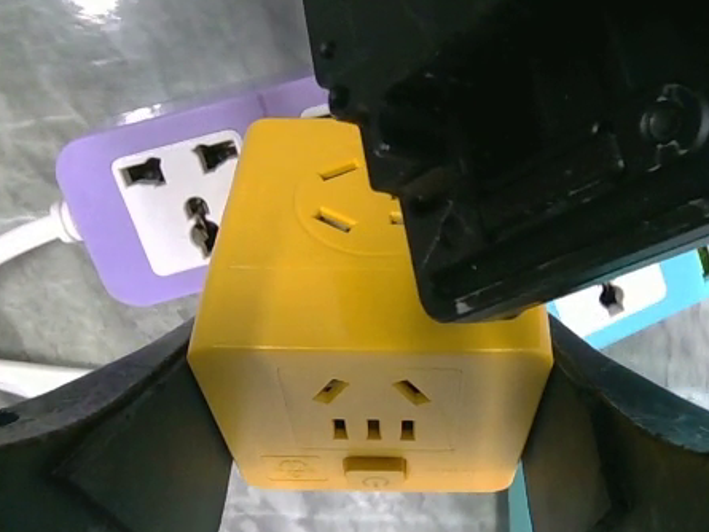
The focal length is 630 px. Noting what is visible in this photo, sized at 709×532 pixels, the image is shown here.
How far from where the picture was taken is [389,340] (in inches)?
4.03

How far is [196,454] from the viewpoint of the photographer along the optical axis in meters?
0.12

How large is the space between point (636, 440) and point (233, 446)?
0.08 meters

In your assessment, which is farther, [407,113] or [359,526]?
[359,526]

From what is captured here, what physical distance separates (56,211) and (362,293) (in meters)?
0.12

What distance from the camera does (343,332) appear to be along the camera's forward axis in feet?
0.34

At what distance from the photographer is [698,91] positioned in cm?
5.7

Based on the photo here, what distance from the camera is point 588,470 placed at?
0.08 meters

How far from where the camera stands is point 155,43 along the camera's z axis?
0.18 metres

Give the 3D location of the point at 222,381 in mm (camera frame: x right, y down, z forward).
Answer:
(-22, 19, 109)

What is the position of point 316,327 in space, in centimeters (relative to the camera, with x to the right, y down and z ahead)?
(-0.6, 1.0, 10.4)

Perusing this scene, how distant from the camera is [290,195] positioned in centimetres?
12.0

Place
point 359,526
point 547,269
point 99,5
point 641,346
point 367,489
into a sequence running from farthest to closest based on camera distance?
point 359,526 > point 641,346 > point 99,5 > point 367,489 > point 547,269

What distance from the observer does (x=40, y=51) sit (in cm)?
17.9

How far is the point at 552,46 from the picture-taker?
0.07 meters

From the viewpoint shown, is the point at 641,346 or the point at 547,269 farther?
the point at 641,346

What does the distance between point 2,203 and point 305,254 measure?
13.0cm

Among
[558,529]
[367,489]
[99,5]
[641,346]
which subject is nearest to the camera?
[558,529]

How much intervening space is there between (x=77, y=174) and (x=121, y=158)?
0.01 meters

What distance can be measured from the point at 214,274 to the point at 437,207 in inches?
1.76

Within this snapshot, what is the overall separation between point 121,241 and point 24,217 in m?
0.05

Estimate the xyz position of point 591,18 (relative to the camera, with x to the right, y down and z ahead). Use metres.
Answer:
(0.026, -0.027, 0.065)
